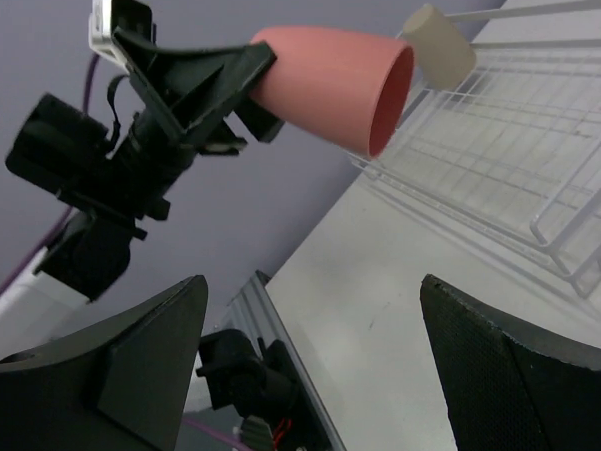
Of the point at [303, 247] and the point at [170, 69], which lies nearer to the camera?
the point at [170, 69]
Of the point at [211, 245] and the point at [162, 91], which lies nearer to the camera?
the point at [162, 91]
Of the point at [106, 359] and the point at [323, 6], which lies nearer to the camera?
the point at [106, 359]
